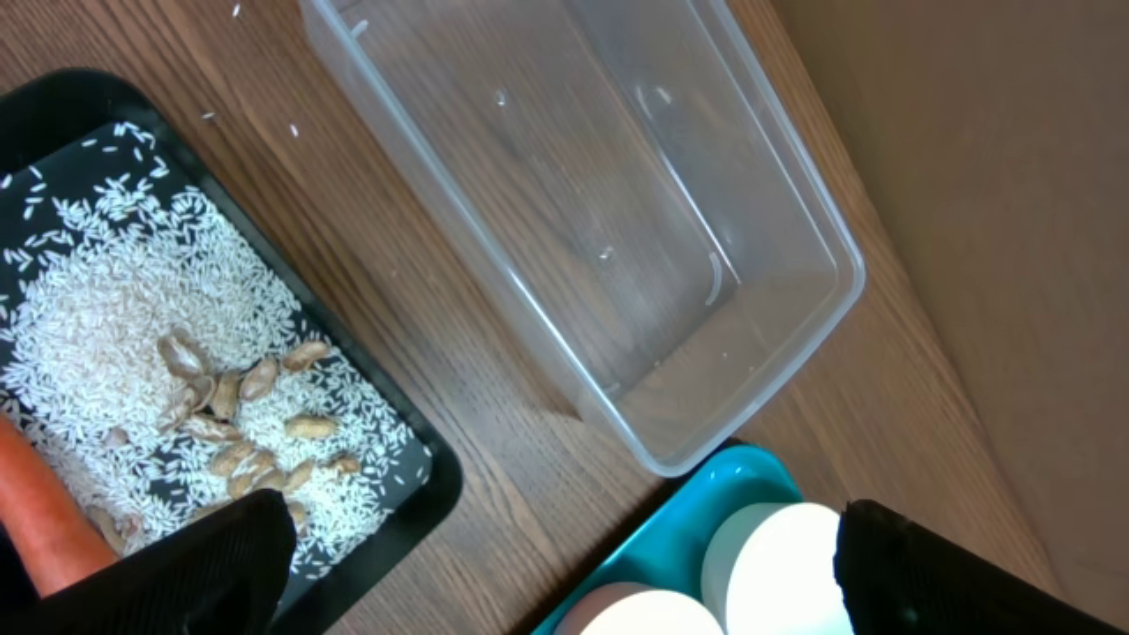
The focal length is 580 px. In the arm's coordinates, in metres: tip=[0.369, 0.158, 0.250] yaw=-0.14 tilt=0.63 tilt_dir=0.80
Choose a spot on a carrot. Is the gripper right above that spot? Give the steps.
Carrot: at (64, 552)
Spot straight below the gripper: (388, 392)
Error right in the picture ≈ -0.139 m
Error up in the picture ≈ -0.065 m
Picture right, in the arm's axes = (cos(yaw), sin(yaw)) = (cos(-0.14), sin(-0.14)) = (0.990, -0.140)
Picture up, in the arm's axes = (-sin(yaw), cos(yaw)) = (0.140, 0.990)
Move = error right × picture right + error up × picture up = -0.139 × (0.990, -0.140) + (-0.065) × (0.140, 0.990) = (-0.147, -0.045) m
New position = tip + move = (0.369, 0.158) + (-0.147, -0.045) = (0.222, 0.113) m
Distance to move = √((-0.147)² + (-0.045)²) = 0.154 m
Lined up (within 0.02 m)? 0.154 ≥ 0.02, so no
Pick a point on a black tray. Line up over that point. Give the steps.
Black tray: at (76, 99)
Spot straight below the gripper: (388, 392)
Error right in the picture ≈ -0.142 m
Error up in the picture ≈ 0.139 m
Picture right, in the arm's axes = (cos(yaw), sin(yaw)) = (cos(-0.14), sin(-0.14)) = (0.990, -0.140)
Picture up, in the arm's axes = (-sin(yaw), cos(yaw)) = (0.140, 0.990)
Move = error right × picture right + error up × picture up = -0.142 × (0.990, -0.140) + 0.139 × (0.140, 0.990) = (-0.121, 0.157) m
New position = tip + move = (0.369, 0.158) + (-0.121, 0.157) = (0.248, 0.315) m
Distance to move = √((-0.121)² + 0.157²) = 0.198 m
Lined up to begin with (within 0.02 m)? 0.198 ≥ 0.02, so no
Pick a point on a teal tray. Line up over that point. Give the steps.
Teal tray: at (738, 478)
Spot straight below the gripper: (388, 392)
Error right in the picture ≈ 0.247 m
Error up in the picture ≈ -0.069 m
Picture right, in the arm's axes = (cos(yaw), sin(yaw)) = (cos(-0.14), sin(-0.14)) = (0.990, -0.140)
Picture up, in the arm's axes = (-sin(yaw), cos(yaw)) = (0.140, 0.990)
Move = error right × picture right + error up × picture up = 0.247 × (0.990, -0.140) + (-0.069) × (0.140, 0.990) = (0.235, -0.103) m
New position = tip + move = (0.369, 0.158) + (0.235, -0.103) = (0.604, 0.055) m
Distance to move = √(0.235² + (-0.103)²) = 0.257 m
Lined up to begin with (within 0.02 m)? 0.257 ≥ 0.02, so no
